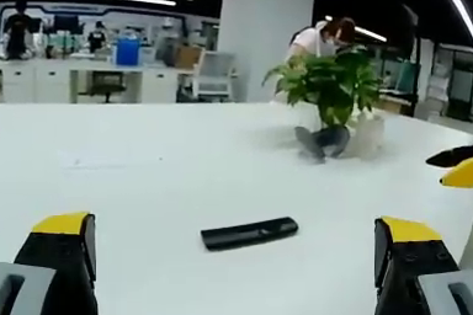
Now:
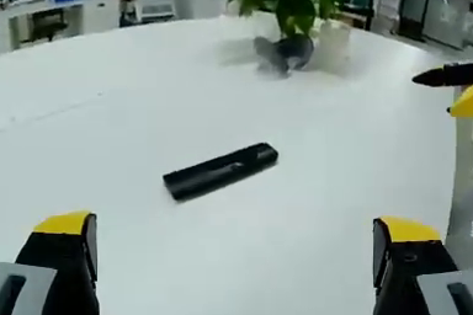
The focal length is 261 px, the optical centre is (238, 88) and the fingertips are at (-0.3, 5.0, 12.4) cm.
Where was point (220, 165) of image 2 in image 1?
[249, 229]
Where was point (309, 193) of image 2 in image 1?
[321, 259]
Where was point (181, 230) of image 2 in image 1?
[209, 277]
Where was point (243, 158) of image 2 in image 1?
[269, 227]
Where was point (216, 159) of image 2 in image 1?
[246, 225]
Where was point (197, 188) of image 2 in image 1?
[228, 244]
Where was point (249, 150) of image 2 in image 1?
[275, 221]
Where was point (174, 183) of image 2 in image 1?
[209, 238]
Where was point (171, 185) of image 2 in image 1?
[206, 238]
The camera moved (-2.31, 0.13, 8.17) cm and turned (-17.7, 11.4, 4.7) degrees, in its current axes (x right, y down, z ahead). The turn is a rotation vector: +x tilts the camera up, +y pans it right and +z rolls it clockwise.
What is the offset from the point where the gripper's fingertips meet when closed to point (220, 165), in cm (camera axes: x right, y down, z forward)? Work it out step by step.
In image 1: (249, 229)
Lens distortion: too large to triangulate
Depth by eye: about 31.1 cm
Right of the camera: about -2.3 cm
Down from the camera: about 9.4 cm
From the fingertips = (right, down, depth) - fingertips = (-2.3, 9.4, 31.1) - (-0.3, 5.0, 12.4) = (-2.0, 4.4, 18.7) cm
Would the fingertips close on that exact spot? no
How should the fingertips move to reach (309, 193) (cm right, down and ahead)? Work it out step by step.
In image 1: (321, 259)
Lens distortion: too large to triangulate
Depth by eye: about 29.3 cm
Right of the camera: about 8.7 cm
Down from the camera: about 12.8 cm
From the fingertips = (right, down, depth) - fingertips = (8.7, 12.8, 29.3) - (-0.3, 5.0, 12.4) = (9.0, 7.8, 16.9) cm
Would the fingertips close on that exact spot? no
